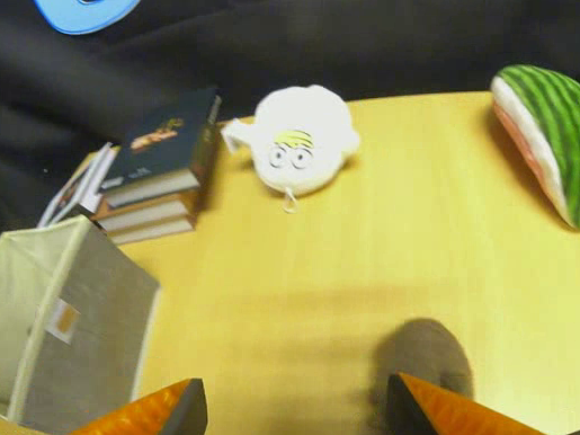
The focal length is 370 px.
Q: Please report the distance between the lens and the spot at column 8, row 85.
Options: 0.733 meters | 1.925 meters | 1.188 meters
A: 0.733 meters
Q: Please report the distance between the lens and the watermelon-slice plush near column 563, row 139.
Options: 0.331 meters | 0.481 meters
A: 0.331 meters
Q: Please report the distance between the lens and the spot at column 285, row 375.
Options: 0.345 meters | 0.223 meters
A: 0.345 meters
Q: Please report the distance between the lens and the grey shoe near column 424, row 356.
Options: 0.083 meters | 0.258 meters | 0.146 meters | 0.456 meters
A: 0.258 meters
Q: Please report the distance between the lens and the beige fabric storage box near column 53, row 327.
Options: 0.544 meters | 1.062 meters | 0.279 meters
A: 0.279 meters
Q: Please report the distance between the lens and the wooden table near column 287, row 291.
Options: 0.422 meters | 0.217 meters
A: 0.422 meters
